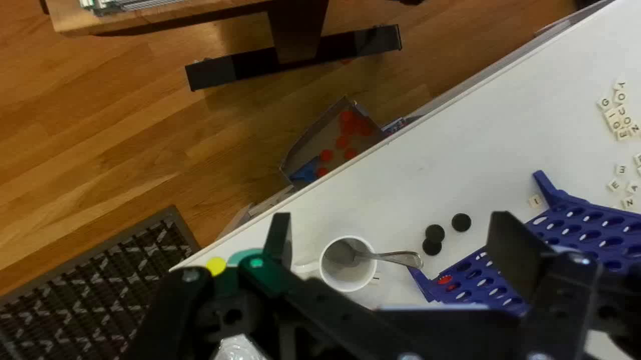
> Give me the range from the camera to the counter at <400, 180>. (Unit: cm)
60.7
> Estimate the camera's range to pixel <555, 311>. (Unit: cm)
8.6
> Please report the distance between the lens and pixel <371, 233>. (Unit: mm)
614
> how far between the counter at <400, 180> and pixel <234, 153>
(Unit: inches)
29.0
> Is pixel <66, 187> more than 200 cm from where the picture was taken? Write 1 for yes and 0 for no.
0
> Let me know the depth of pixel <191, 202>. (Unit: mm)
1220
